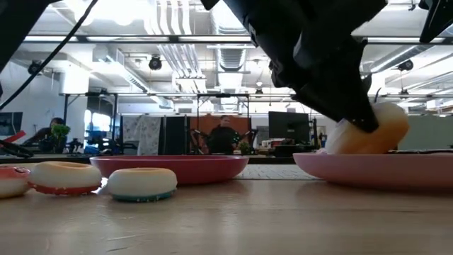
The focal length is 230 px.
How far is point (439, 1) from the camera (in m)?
0.268
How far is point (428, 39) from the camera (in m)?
0.313
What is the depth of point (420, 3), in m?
0.363
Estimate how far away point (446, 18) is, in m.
0.268
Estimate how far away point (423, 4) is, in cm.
36.5
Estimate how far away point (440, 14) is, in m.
0.270
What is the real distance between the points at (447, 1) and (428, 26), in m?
0.054
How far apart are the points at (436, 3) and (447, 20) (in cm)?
7.0
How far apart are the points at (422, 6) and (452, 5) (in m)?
0.131
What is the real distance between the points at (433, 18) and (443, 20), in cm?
1.0
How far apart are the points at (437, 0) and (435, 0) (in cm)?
0.2
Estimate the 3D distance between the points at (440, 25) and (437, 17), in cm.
1.0
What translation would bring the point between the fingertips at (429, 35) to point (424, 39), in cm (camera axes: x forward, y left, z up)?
1.8, -0.9, 0.1
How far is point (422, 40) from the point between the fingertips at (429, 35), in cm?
2.1
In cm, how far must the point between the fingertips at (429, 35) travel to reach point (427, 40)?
2.1
